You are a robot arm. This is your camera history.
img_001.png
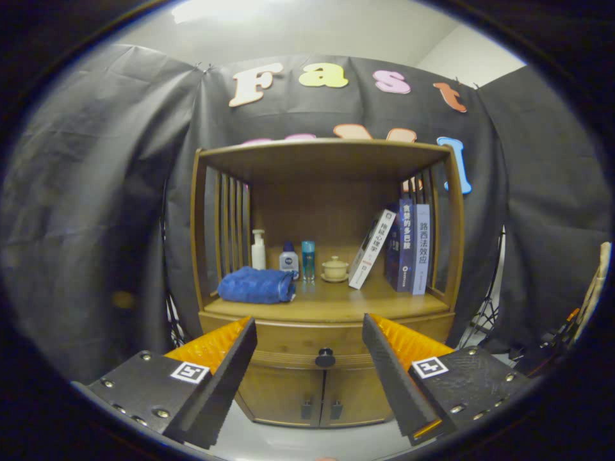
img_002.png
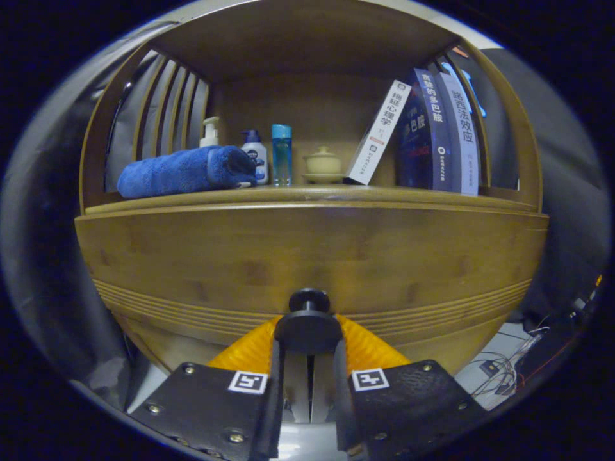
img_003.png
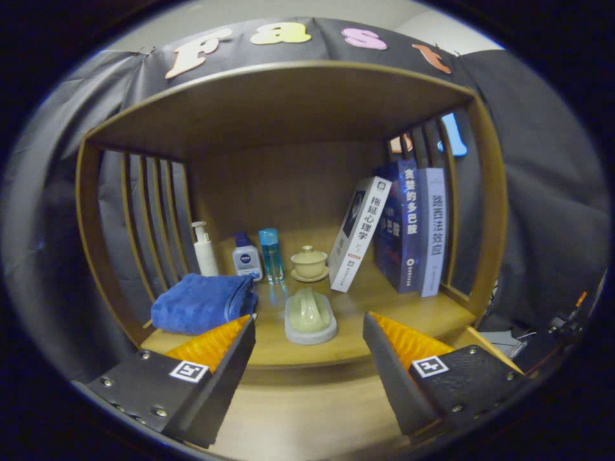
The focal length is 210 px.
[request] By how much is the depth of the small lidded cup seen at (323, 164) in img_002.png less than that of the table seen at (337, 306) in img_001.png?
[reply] 6.3 cm
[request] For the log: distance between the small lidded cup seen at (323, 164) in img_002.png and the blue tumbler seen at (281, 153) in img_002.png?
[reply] approx. 8.7 cm
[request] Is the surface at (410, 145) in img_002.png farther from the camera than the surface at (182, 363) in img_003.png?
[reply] yes
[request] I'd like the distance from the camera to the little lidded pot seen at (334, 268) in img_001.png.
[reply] approx. 60.7 cm
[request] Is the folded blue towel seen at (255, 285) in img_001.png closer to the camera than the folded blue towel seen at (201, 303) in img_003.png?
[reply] no
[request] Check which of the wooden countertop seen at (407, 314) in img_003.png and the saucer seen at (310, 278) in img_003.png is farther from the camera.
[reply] the saucer
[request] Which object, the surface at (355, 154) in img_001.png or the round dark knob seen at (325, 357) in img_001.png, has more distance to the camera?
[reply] the surface at (355, 154) in img_001.png
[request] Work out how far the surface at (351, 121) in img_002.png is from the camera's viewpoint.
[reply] approx. 44.1 cm
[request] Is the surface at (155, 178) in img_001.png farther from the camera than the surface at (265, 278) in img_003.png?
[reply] yes
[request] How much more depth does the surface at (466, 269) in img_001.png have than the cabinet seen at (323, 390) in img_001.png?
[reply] approx. 39.9 cm
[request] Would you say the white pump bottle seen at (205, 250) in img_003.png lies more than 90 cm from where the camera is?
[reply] no
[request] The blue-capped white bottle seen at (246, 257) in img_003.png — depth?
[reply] approx. 46.1 cm
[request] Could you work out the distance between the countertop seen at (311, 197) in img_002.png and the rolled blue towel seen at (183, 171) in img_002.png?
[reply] approx. 15.5 cm
